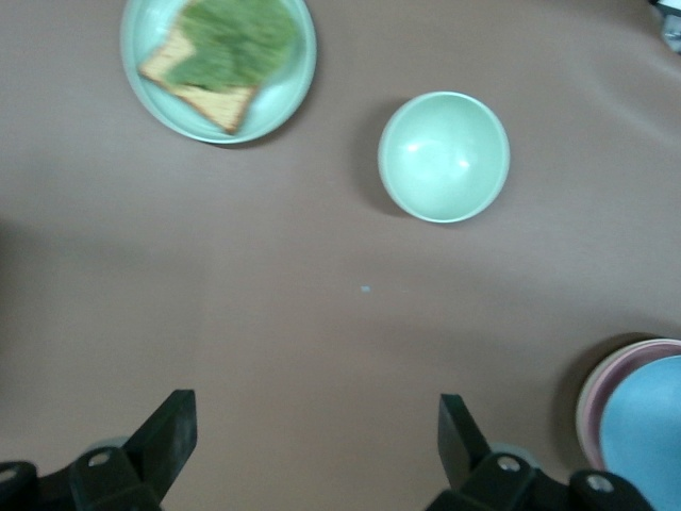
In camera coordinates, the point at x=349, y=81 has a depth of 467 millimetres.
The Euclidean distance from the point at x=349, y=81 to the point at x=59, y=490 measures 456 millimetres.
Measured in 3D, the distance from the point at x=27, y=431 to the point at x=567, y=425 is 681 millimetres.
Of the point at x=59, y=490 and the point at x=27, y=431, the more distant from the viewpoint is the point at x=27, y=431.
The segment joining the point at x=235, y=200 and the point at x=367, y=177 has a length of 156 millimetres.
The camera's distance to the point at x=457, y=495 comes out to 86 millimetres.
The distance from the camera to the point at x=367, y=177 is 482 millimetres.
